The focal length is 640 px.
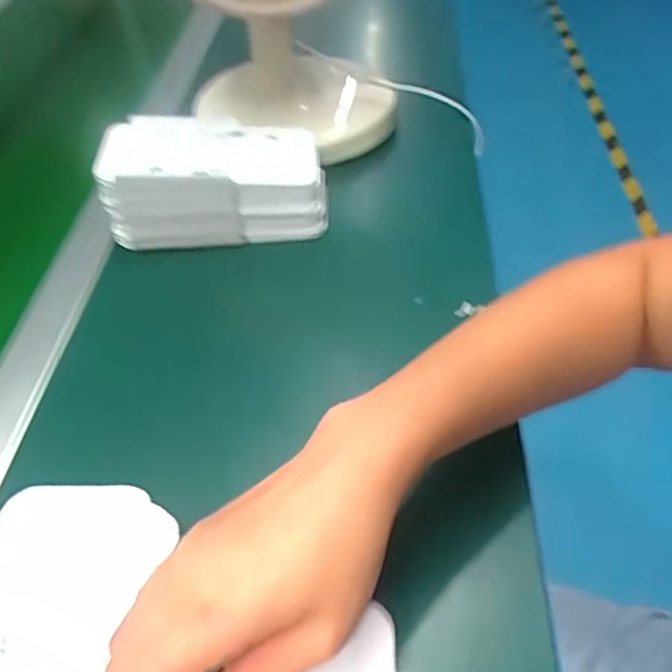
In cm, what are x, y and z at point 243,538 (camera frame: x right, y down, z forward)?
(-3.3, 7.2, 23.0)

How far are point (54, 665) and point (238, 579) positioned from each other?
120 millimetres

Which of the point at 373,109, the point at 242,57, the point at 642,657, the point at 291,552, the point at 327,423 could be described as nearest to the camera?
the point at 291,552

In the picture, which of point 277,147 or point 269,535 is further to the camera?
point 277,147

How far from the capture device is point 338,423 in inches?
10.66

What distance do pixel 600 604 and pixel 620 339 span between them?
10.61 inches

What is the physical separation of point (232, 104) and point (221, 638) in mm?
553

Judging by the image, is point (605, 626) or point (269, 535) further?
point (605, 626)

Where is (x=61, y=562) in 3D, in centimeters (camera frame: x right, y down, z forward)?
(-13.4, 11.0, 31.4)

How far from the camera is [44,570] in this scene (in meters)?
0.311

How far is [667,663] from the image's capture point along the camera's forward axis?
0.423 metres

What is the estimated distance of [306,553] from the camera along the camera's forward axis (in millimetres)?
228

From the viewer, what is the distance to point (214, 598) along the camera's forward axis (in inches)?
8.47

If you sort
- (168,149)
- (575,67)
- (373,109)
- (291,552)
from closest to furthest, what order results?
(291,552)
(168,149)
(373,109)
(575,67)

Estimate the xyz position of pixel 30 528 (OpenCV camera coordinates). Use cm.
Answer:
(-15.7, 9.9, 33.0)

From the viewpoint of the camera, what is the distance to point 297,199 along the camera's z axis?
0.486 metres

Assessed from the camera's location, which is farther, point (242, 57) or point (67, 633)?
point (242, 57)

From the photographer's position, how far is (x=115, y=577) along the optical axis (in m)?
0.304

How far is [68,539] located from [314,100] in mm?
529

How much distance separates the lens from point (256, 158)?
0.533m

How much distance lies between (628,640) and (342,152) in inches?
16.57

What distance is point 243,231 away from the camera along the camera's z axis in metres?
0.505

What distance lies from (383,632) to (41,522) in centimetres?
18.2
